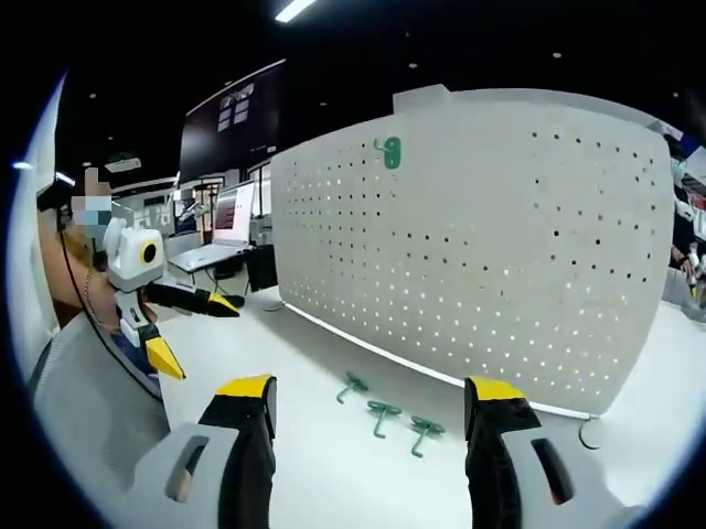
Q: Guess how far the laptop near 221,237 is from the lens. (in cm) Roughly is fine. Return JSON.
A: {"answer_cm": 84}
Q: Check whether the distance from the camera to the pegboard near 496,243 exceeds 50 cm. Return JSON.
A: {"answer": false}
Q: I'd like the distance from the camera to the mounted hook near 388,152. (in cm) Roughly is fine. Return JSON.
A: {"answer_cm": 29}
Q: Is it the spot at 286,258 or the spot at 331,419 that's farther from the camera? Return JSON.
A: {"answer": "spot at 286,258"}
